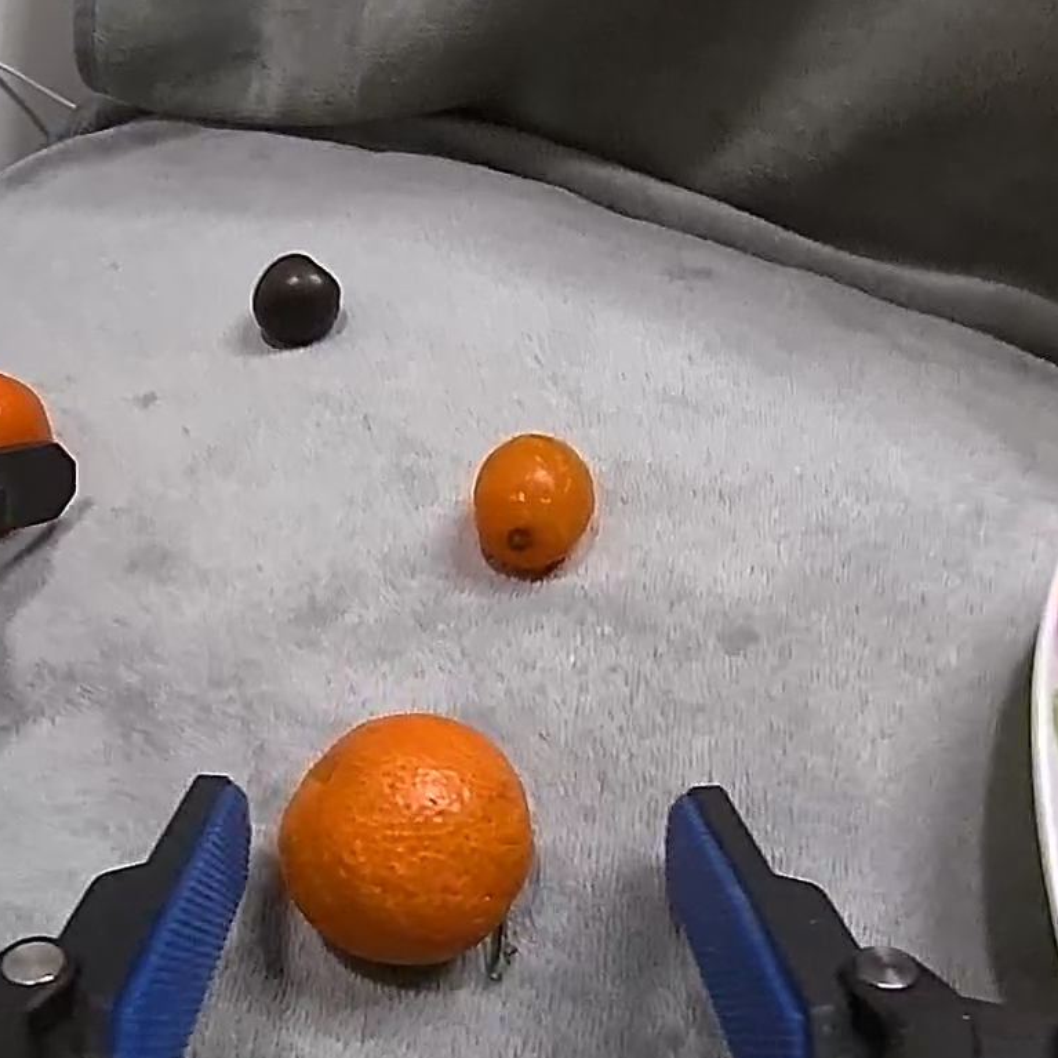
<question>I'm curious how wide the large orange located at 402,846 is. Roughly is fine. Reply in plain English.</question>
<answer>Side to side, the width of the large orange located at 402,846 is about 3 cm.</answer>
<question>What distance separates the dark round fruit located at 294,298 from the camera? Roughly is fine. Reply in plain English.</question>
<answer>The range from the camera to the dark round fruit located at 294,298 is 21 cm.</answer>
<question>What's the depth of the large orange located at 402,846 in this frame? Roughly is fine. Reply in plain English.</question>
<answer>In camera coordinates, the large orange located at 402,846 has a depth of 10 cm.</answer>
